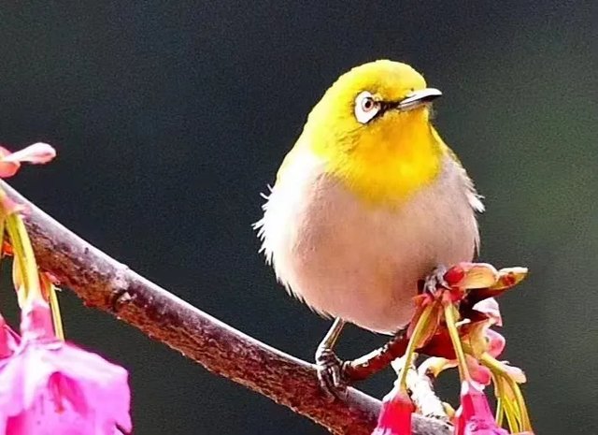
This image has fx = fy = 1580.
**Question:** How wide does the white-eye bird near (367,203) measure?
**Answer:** approx. 5.0 centimeters

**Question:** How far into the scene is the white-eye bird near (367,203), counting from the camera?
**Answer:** approx. 37.4 centimeters

